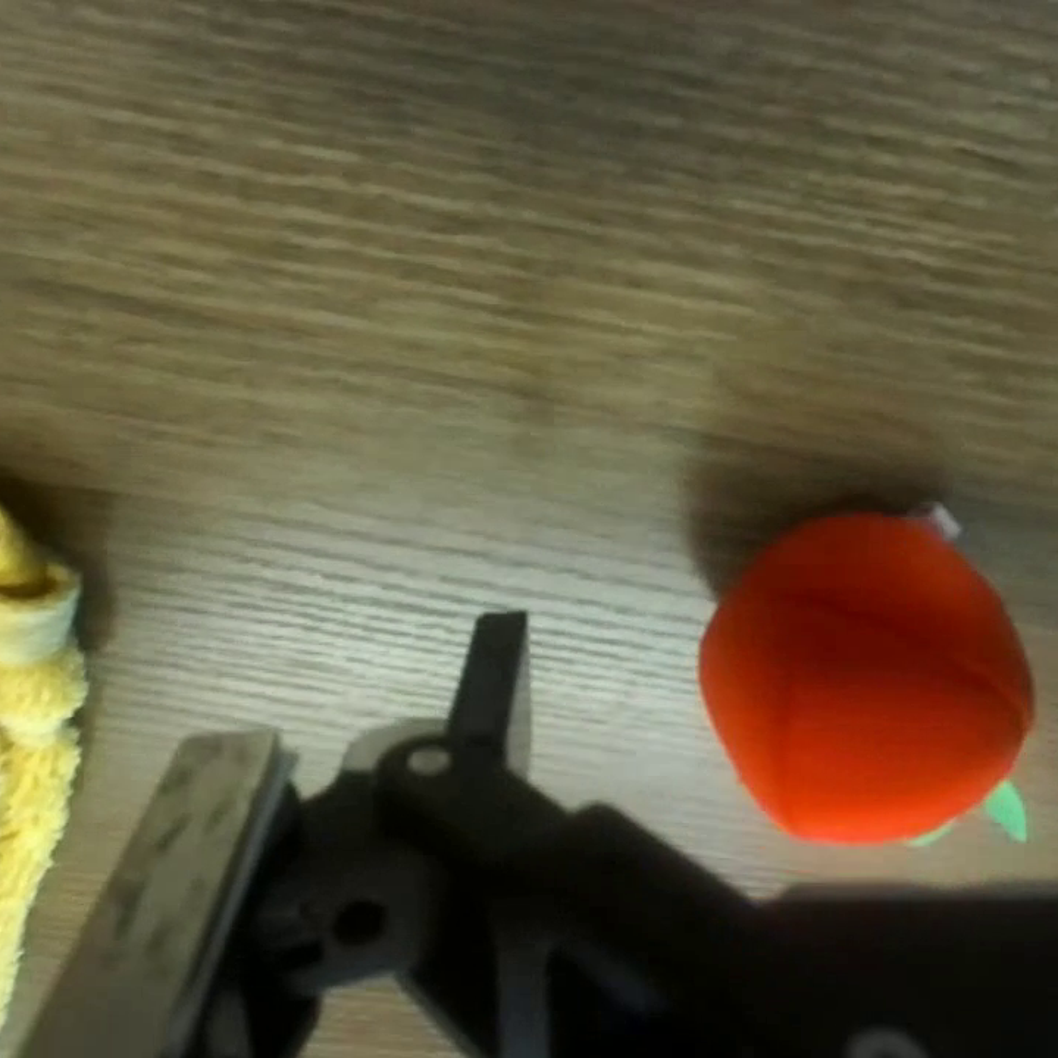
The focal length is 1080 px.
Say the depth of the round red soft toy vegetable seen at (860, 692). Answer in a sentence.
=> From the lens, the round red soft toy vegetable seen at (860, 692) is about 14.8cm away.
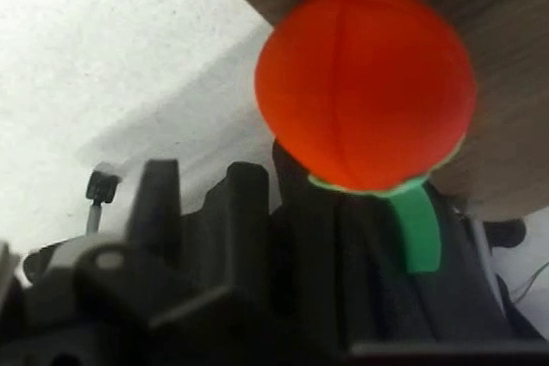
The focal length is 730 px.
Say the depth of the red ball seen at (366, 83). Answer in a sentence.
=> From the lens, the red ball seen at (366, 83) is about 17.0cm away.
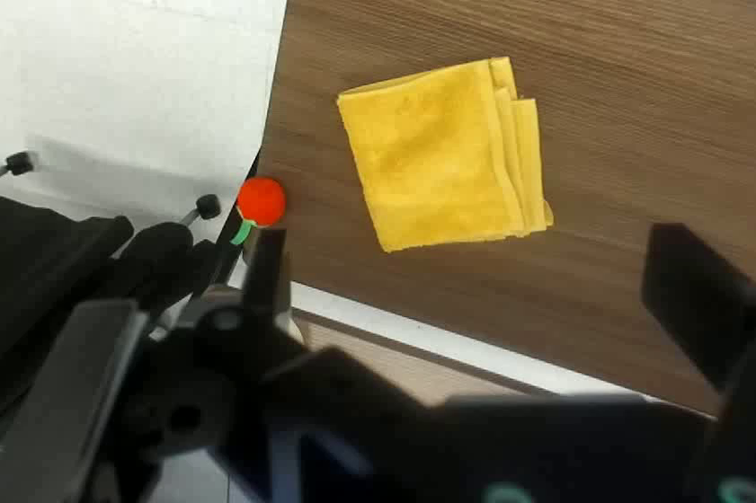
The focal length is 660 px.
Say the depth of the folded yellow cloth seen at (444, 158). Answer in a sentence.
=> From the lens, the folded yellow cloth seen at (444, 158) is about 66.9cm away.
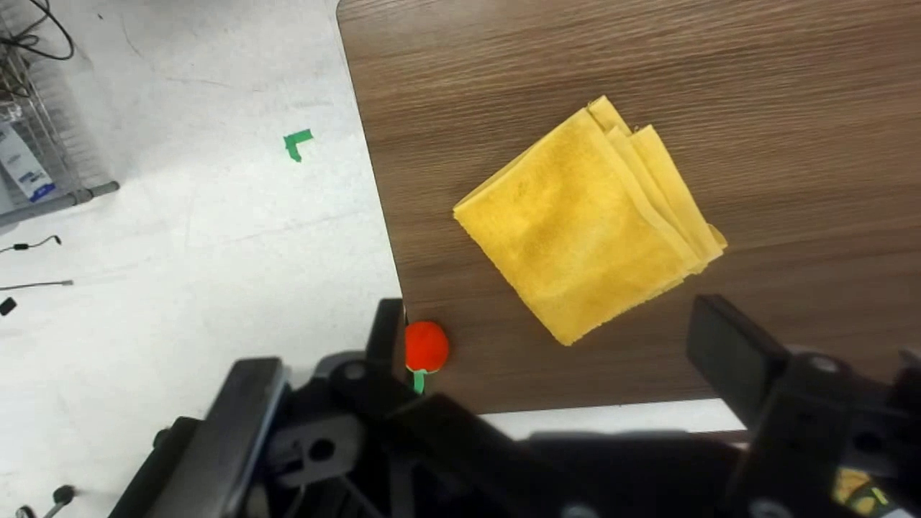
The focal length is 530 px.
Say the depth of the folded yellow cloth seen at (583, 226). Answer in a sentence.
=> From the lens, the folded yellow cloth seen at (583, 226) is about 49.5cm away.
